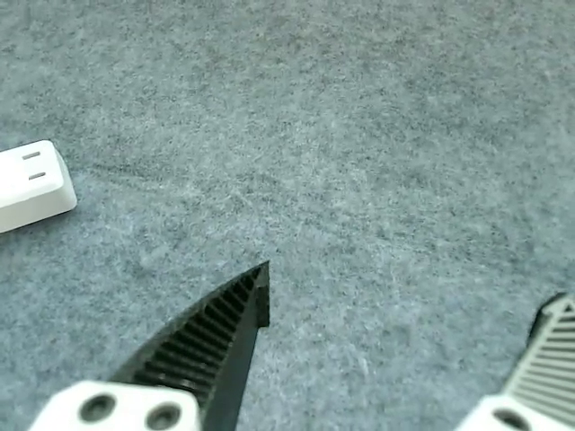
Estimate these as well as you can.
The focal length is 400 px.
How far does the camera sit from the spot at [75, 344]? Give it in mm.

Close to 163 mm.

Need the camera-distance difference: the spot at [401, 79] minus the spot at [360, 236]. Give it in mm.

36 mm.

Tell me the distance from the viewpoint to the spot at [456, 288]. Give it in mm.

Somewhere near 173 mm.

